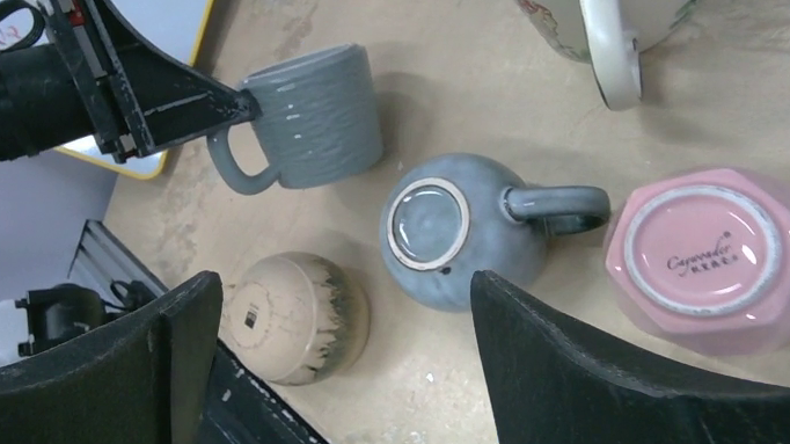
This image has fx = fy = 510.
> Would the pink mug at (718, 242) need a longer hook than the grey mug at (315, 124) to pull it in to the camera?
No.
> Imagine a barrier running down the left edge of the frame. Which would be nearer to it sideways, the pink mug at (718, 242) or the grey mug at (315, 124)?
The grey mug.
> If this photo were rotated 90 degrees counterclockwise, would the pink mug at (718, 242) end up below or above the grey mug at (315, 124)?
Above.
> Were both items moved onto the same ray from the camera without changing their distances, which would be the occluded one, the pink mug at (718, 242) or the grey mug at (315, 124)?
The grey mug.
